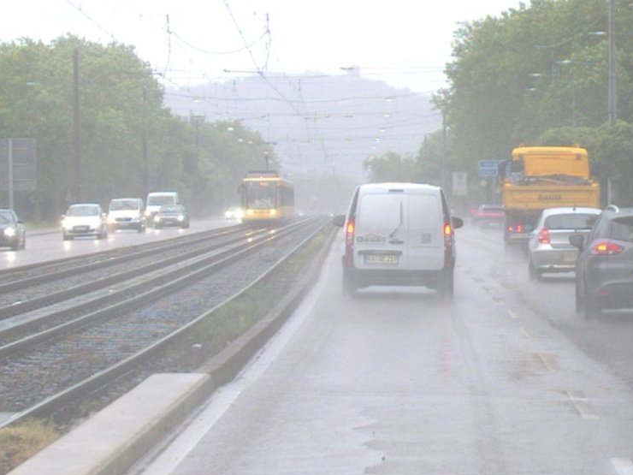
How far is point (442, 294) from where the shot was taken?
44.4 m

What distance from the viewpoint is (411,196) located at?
4443cm

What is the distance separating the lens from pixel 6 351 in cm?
3130

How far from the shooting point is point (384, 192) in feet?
146

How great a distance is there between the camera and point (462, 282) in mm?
44344

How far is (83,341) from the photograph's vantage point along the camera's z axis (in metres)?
33.4

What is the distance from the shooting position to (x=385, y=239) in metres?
44.4
